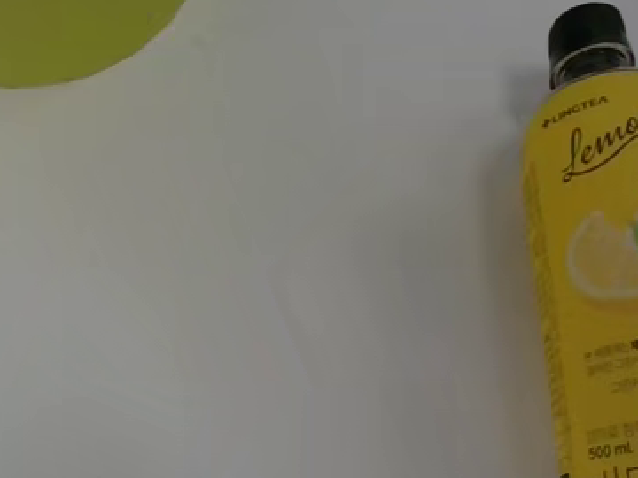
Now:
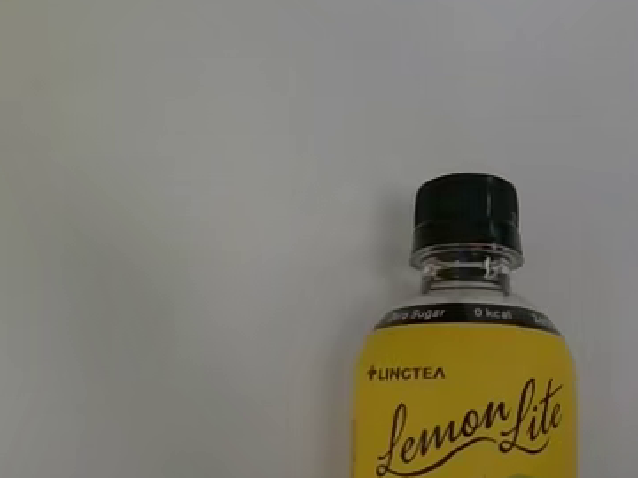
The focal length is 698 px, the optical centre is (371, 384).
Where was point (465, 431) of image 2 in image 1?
[629, 130]
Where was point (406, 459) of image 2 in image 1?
[586, 160]
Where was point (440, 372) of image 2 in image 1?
[603, 99]
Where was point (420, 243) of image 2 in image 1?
[558, 57]
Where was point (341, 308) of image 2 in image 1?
[487, 145]
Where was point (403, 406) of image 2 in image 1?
[577, 129]
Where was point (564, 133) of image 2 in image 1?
[634, 19]
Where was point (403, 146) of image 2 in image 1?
[516, 38]
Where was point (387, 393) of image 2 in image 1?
[562, 128]
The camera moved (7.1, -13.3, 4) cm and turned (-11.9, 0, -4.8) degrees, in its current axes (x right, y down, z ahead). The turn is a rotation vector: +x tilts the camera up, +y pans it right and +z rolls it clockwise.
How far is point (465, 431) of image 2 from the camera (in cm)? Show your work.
Match in image 1: (629, 130)
Lens distortion: small
With the camera's turn undone = (629, 130) rotated by (11.9, 0, 4.8) degrees = (684, -24)
Disparity in y = -24 - 431 = -455 px
Pixels from centre = -24 - 384 = -408 px
Depth = (focal length × move down - pixels from centre × move ahead) / disparity = (698 × (-13.3) - (-408) × 4) / (-455) = (-9283.4 - (-1632)) / (-455) = -7651.4 / (-455) = 16.8 cm
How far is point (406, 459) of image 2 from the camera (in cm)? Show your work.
Match in image 1: (586, 160)
Lens distortion: small
With the camera's turn undone = (586, 160) rotated by (11.9, 0, 4.8) degrees = (632, 8)
Disparity in y = 8 - 459 = -451 px
Pixels from centre = 8 - 384 = -376 px
Depth = (focal length × move down - pixels from centre × move ahead) / disparity = (698 × (-13.3) - (-376) × 4) / (-451) = (-9283.4 - (-1504)) / (-451) = -7779.4 / (-451) = 17.2 cm
